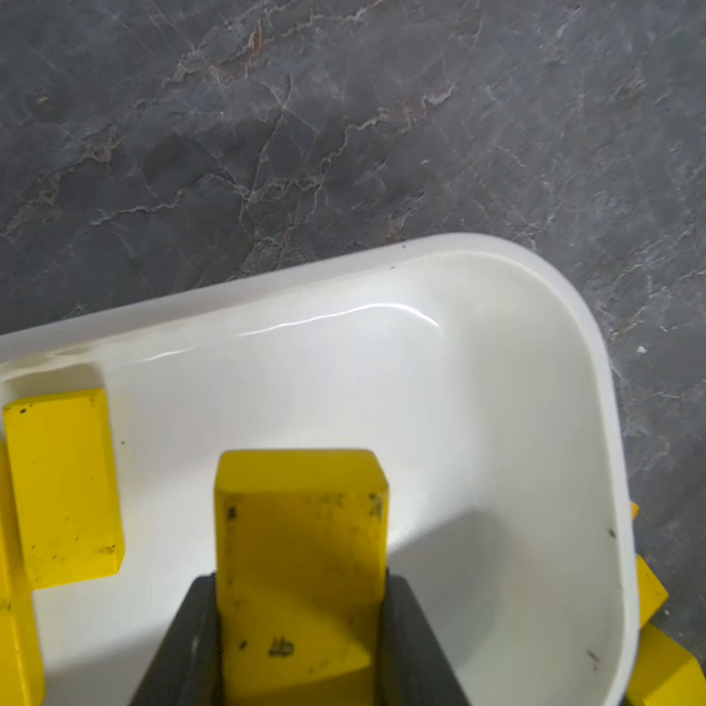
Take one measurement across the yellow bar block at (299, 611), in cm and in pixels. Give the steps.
True size ~ 2.9 cm
Opposite edges: (218, 611), (381, 611)
Apparent size = 381 - 218 = 163 px
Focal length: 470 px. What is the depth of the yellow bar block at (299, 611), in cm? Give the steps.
Distance from the camera = focal length * true size / apparent size = 470 * 2.9 / 163 = 8.4 cm
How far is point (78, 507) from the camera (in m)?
0.16
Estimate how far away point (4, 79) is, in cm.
15.9
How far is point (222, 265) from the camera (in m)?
0.18
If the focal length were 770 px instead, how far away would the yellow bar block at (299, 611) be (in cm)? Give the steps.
Distance from the camera = focal length * true size / apparent size = 770 * 2.9 / 163 = 13.7 cm
